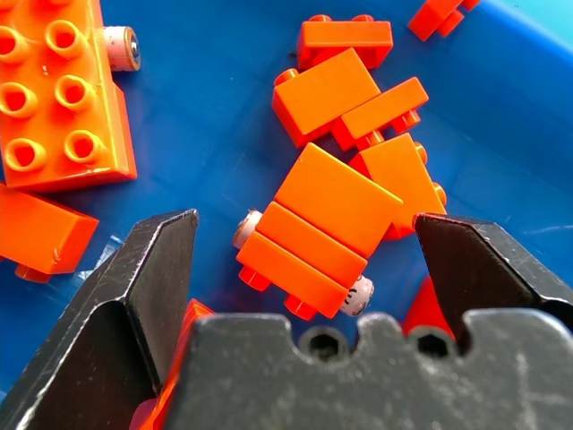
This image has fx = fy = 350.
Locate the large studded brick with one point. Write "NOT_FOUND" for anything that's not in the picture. (63,99)
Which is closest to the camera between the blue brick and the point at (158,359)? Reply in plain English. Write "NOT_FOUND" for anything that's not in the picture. NOT_FOUND
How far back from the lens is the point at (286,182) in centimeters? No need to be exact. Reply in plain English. The photo places the point at (286,182) at a depth of 11 cm.
